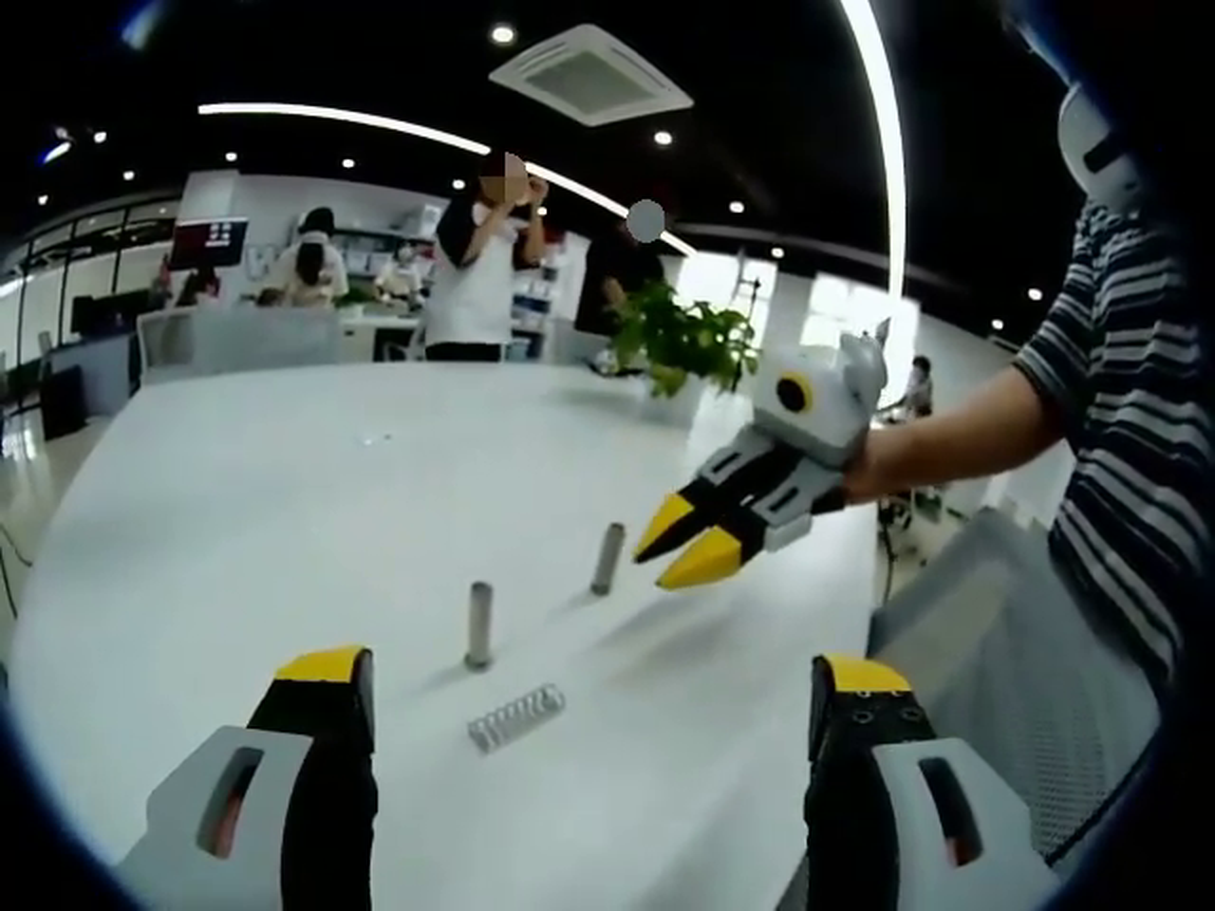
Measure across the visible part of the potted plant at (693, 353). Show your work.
Real size ≈ 32.6 cm
Endpoints: (621, 308), (737, 381)
Size in pixels = √((737 - 621)² + (381 - 308)²) = 137 px
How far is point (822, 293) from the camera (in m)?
4.177
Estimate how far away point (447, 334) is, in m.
1.208
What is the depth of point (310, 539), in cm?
26.3
